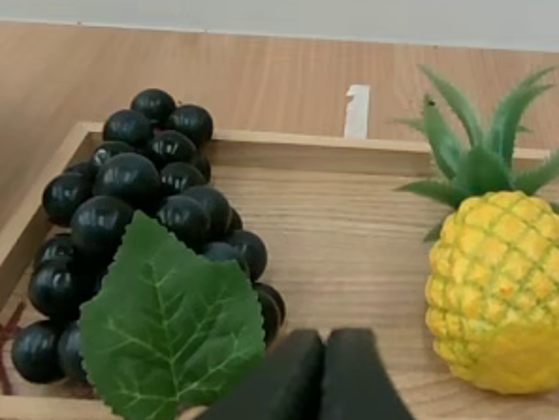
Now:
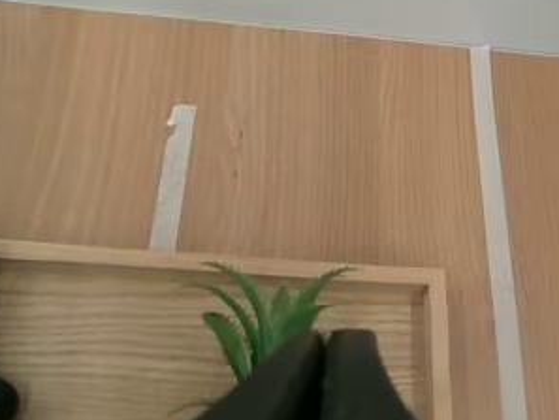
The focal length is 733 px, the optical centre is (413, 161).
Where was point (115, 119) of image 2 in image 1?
[302, 93]
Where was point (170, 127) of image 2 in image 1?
[349, 96]
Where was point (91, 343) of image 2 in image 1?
[298, 211]
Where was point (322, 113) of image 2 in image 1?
[479, 90]
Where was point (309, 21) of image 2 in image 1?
[458, 36]
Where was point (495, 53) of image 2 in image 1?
out of view
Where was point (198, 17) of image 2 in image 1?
[364, 40]
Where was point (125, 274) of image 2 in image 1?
[326, 162]
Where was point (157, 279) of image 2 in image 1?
[353, 171]
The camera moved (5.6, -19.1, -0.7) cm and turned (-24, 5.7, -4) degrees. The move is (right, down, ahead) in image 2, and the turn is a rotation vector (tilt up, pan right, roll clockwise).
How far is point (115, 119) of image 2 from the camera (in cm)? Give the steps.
Match in image 1: (302, 93)
Lens distortion: small
With the camera's turn undone = (302, 93) rotated by (24, -5.7, 4) degrees = (221, -269)
Parallax in y = -269 − 119 = -388 px
Pixels from centre = -269 − 161 = -430 px
Depth = (focal length × move down − pixels from centre × move ahead) ÷ parallax = (733 × (-19.1) − (-430) × (-0.7)) ÷ (-388) = (-14000.3 − 301) ÷ (-388) = -14301.3 ÷ (-388) = 36.9 cm
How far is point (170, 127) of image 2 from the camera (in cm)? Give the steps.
Match in image 1: (349, 96)
Lens distortion: small
With the camera's turn undone = (349, 96) rotated by (24, -5.7, 4) degrees = (276, -258)
Parallax in y = -258 − 127 = -385 px
Pixels from centre = -258 − 161 = -419 px
Depth = (focal length × move down − pixels from centre × move ahead) ÷ parallax = (733 × (-19.1) − (-419) × (-0.7)) ÷ (-385) = (-14000.3 − 293.3) ÷ (-385) = -14293.6 ÷ (-385) = 37.1 cm
